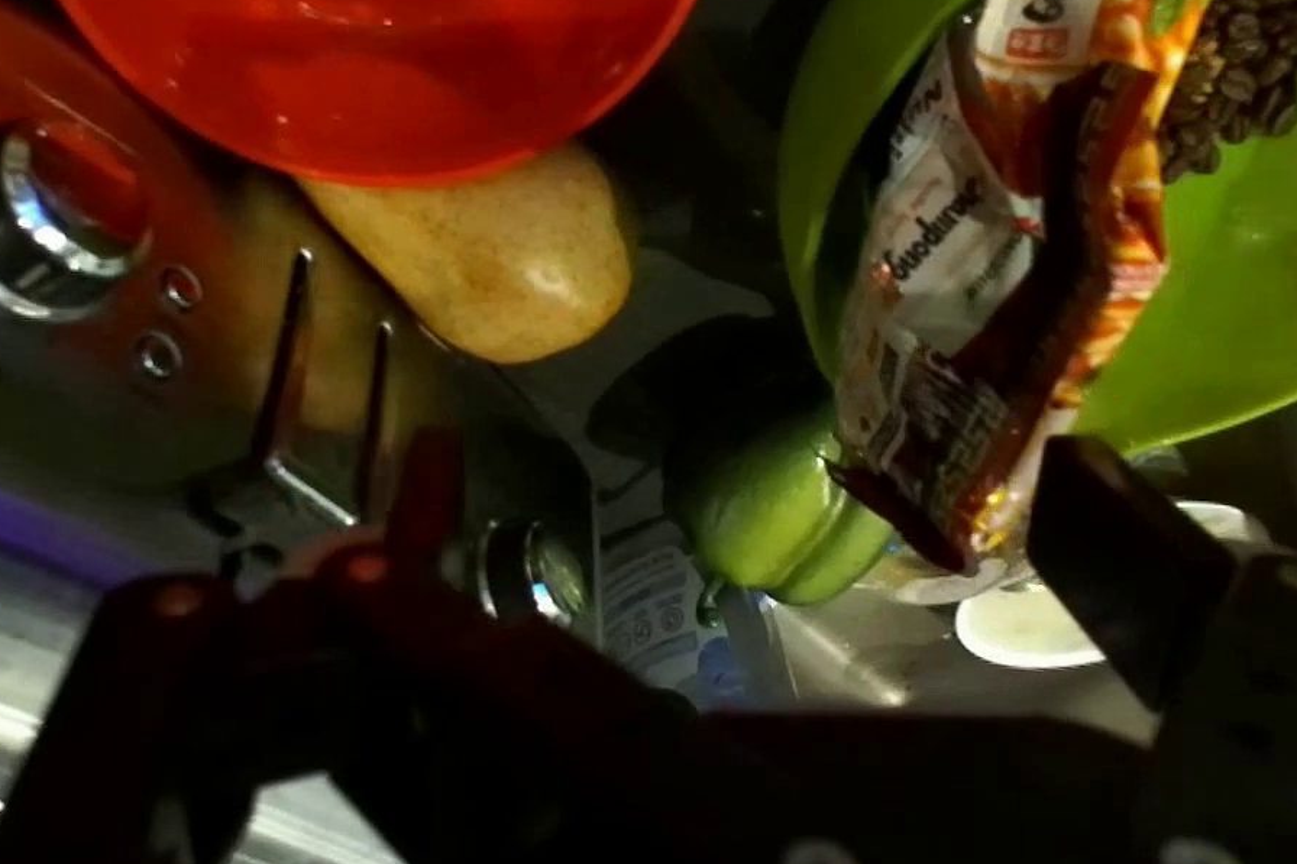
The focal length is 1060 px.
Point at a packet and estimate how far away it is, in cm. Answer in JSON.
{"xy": [1016, 249], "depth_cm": 18.8}
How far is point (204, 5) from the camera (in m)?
0.250
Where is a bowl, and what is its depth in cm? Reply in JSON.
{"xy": [387, 7], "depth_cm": 27.1}
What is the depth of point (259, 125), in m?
0.252
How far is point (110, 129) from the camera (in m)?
0.227
